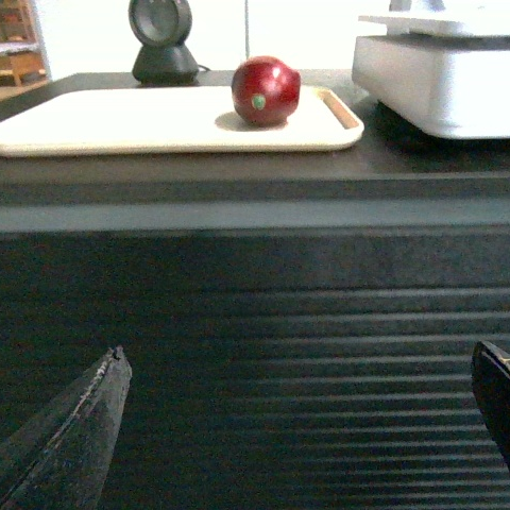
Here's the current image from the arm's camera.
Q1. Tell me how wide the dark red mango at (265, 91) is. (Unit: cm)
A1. 6.0 cm.

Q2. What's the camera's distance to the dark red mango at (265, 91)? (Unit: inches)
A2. 13.9 in.

